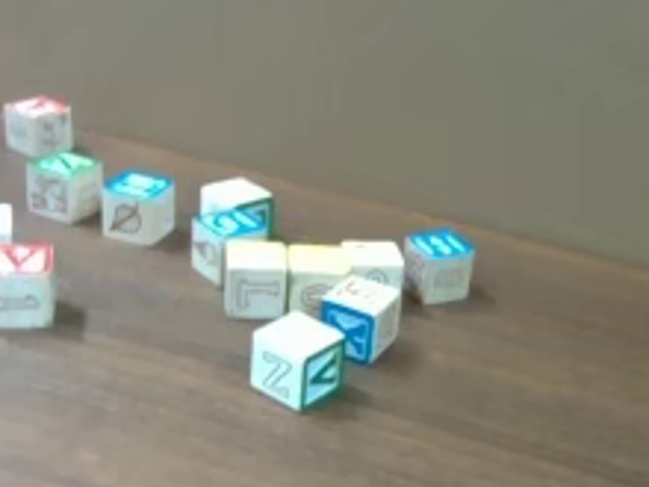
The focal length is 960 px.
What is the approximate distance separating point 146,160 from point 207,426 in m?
0.312

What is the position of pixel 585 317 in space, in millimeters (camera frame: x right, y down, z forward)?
(152, 43, 541)

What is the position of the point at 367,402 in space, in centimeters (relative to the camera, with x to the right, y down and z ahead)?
(2.2, 7.4, 45.1)

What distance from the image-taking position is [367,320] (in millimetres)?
466

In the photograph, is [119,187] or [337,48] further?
[337,48]

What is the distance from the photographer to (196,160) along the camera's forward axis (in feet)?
2.325

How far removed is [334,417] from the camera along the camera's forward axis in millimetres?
439

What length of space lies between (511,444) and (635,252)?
0.787 feet

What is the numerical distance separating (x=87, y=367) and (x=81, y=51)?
32.9cm

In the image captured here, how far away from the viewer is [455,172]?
2.119 feet

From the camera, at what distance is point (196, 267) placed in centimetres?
55.7

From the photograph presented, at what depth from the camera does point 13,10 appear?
735mm

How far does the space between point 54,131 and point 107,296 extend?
0.659 feet

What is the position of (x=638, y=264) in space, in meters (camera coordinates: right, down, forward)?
(0.210, 0.014, 0.616)

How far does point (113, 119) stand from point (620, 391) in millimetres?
430

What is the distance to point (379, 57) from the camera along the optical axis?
2.090 feet

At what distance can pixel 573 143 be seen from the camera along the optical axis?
1.983ft

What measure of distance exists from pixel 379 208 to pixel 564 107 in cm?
14.6

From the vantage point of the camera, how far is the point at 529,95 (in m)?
0.605
